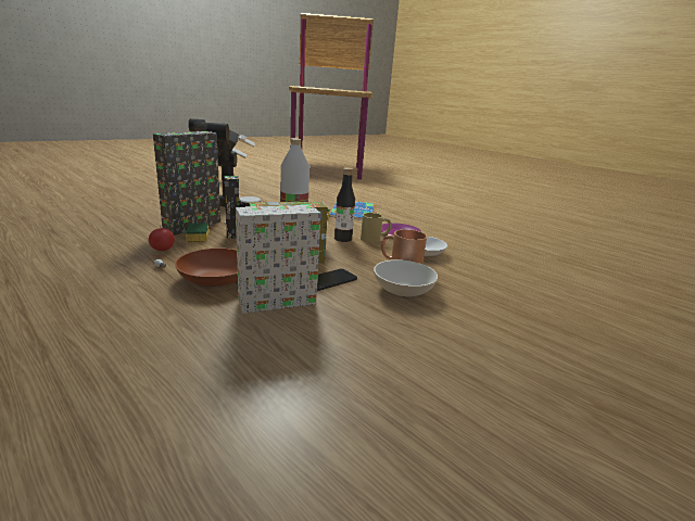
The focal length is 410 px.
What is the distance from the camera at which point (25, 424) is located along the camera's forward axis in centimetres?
56.4

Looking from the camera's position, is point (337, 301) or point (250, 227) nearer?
point (250, 227)

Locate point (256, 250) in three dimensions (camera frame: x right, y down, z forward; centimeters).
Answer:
(-18.3, -2.1, 83.7)

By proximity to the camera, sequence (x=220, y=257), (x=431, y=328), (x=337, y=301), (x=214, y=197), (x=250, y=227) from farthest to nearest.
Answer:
(x=214, y=197), (x=220, y=257), (x=337, y=301), (x=431, y=328), (x=250, y=227)

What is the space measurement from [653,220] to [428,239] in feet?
4.238

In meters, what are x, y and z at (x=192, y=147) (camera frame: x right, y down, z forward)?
(-0.472, -0.346, 1.264)

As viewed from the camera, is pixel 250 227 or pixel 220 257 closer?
pixel 250 227

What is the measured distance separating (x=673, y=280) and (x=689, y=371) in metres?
0.563

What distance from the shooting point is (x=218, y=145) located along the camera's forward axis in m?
1.477

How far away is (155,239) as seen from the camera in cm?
112.8

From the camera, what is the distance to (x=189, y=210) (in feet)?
4.306

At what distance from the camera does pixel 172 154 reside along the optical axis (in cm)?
120.8

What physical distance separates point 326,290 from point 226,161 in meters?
0.818

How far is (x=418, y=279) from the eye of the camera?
42.19 inches

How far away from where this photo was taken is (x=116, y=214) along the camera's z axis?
1.441 m

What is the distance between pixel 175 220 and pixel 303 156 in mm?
442

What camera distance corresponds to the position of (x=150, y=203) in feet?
5.230

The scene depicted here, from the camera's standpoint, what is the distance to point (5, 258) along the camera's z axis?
3.429 feet

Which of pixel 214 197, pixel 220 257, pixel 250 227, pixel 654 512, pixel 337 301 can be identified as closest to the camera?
pixel 654 512

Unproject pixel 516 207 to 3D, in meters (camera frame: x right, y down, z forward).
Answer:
(0.801, -0.250, 1.964)

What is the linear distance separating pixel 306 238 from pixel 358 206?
2.928 feet

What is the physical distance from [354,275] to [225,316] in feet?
1.183
